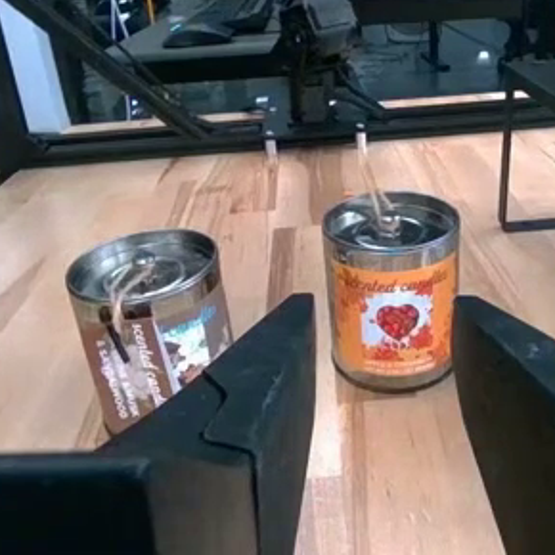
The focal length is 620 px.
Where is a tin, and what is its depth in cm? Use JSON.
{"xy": [152, 347], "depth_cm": 29.0}
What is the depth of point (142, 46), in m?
1.138
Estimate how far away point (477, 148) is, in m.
0.742
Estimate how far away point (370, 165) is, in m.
0.709
